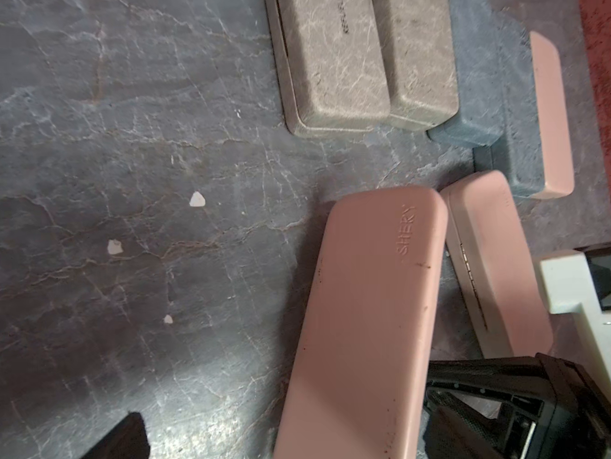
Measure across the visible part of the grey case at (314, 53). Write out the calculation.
Physical span ≈ 7.0 cm
Opposite edges: (276, 60), (379, 43)
Span in pixels = √((379 - 276)² + (60 - 43)²) = 104 px
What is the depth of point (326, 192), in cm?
22.1
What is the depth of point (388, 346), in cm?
14.0
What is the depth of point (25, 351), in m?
0.137
